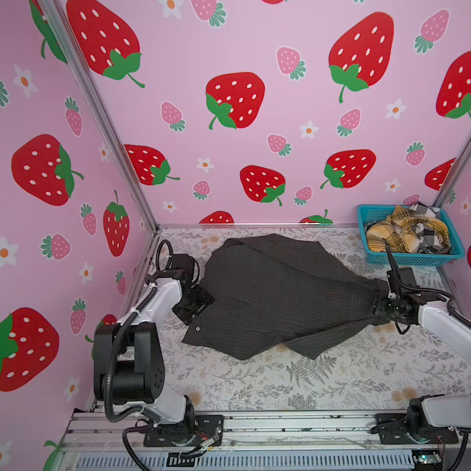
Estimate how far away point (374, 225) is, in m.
1.106
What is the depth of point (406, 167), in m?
1.059
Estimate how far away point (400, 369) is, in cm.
85.6
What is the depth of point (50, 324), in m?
0.699
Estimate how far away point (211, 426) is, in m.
0.753
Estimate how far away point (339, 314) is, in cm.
96.9
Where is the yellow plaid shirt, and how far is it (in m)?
(397, 232), 1.081 m
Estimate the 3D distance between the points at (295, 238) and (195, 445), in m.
0.778
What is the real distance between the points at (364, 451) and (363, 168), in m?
0.891
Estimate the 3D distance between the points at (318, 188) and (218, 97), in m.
0.488
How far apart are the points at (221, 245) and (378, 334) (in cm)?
67.1
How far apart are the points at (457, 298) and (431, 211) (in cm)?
34.4
